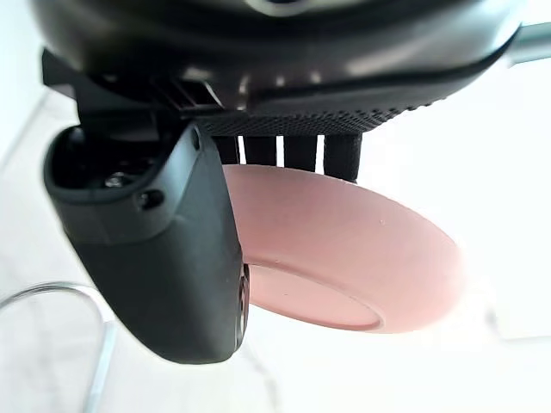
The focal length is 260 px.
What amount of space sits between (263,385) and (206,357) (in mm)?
421

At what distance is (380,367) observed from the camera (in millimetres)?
426

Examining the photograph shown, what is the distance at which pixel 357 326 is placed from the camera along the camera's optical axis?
0.649 feet

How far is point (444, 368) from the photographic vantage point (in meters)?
0.42

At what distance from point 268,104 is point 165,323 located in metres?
0.06

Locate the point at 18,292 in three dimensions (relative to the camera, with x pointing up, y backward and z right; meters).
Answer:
(-0.151, -0.461, -0.480)

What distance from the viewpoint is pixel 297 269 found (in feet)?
0.30

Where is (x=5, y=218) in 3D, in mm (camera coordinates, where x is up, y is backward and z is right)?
(-17, -542, -592)

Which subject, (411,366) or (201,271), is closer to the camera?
(201,271)

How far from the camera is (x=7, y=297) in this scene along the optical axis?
45.2 cm

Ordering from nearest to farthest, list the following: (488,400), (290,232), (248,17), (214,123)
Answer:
1. (248,17)
2. (214,123)
3. (290,232)
4. (488,400)

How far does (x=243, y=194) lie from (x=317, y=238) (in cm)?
3.0

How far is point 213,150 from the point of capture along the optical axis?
63 mm

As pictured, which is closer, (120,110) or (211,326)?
(120,110)

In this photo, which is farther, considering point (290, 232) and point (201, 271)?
point (290, 232)

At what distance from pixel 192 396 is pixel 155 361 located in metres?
0.08

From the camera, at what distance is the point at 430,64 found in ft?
0.16

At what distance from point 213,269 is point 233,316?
22 mm

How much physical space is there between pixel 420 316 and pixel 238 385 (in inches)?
15.74

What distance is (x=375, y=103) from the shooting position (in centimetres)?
6.0

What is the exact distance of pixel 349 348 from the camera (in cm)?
43.7

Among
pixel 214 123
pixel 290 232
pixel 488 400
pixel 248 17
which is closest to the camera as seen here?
pixel 248 17

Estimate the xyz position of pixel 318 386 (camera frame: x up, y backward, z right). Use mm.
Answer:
(-286, -418, 61)
